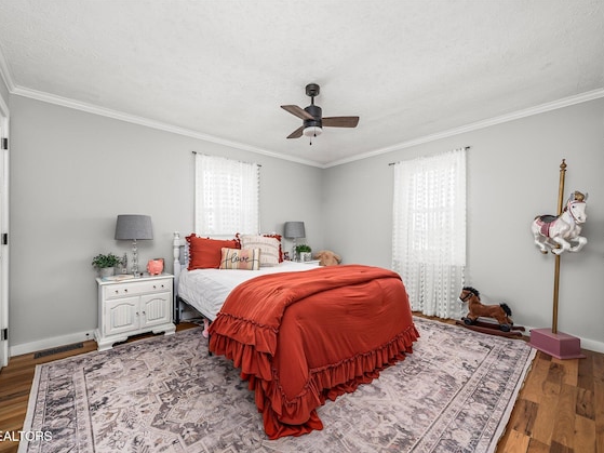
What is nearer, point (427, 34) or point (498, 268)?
point (427, 34)

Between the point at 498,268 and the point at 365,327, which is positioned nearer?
the point at 365,327

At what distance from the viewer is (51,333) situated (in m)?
2.98

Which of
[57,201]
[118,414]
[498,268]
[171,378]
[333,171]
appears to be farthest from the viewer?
[333,171]

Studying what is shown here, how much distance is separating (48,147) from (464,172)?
4851 mm

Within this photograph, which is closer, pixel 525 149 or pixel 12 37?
pixel 12 37

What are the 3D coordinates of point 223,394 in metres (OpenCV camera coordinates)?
(-0.58, 1.23, 2.11)

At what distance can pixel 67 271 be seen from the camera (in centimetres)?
308

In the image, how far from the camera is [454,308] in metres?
3.94

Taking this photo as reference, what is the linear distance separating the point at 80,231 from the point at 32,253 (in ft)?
1.44

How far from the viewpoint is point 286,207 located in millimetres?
5213

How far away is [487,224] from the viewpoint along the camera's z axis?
12.0 feet

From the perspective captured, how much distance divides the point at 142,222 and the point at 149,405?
1910 millimetres

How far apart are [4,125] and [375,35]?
332cm

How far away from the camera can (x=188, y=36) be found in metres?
2.09

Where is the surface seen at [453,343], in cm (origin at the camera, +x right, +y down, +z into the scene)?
(159, 123, 306)

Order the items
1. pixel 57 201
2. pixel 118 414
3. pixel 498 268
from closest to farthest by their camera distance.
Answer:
pixel 118 414 < pixel 57 201 < pixel 498 268

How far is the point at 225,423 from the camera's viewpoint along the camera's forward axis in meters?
1.80

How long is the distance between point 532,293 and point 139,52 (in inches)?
181

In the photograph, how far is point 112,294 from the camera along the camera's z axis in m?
2.95

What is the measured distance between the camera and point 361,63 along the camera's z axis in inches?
94.6

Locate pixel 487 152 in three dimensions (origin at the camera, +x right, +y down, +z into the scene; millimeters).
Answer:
(2349, -929, 3671)

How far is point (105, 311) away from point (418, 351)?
3156mm
